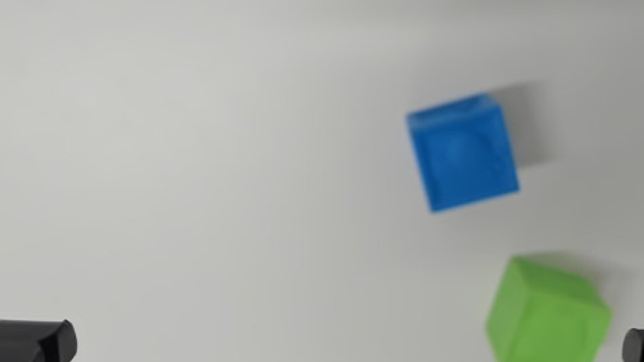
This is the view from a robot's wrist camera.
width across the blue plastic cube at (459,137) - 0.05 m
